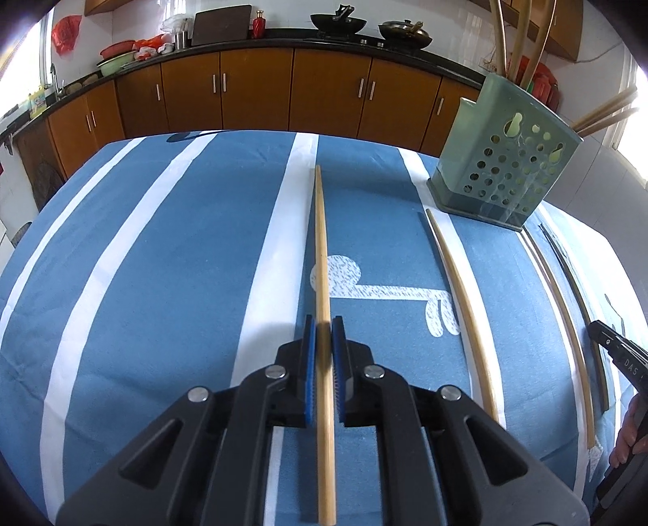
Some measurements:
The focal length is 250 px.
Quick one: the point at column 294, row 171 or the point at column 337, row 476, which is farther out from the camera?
the point at column 294, row 171
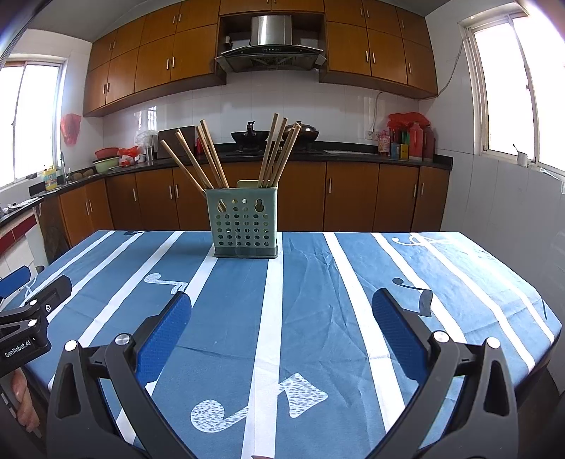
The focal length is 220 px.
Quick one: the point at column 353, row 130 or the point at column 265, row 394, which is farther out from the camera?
the point at column 353, row 130
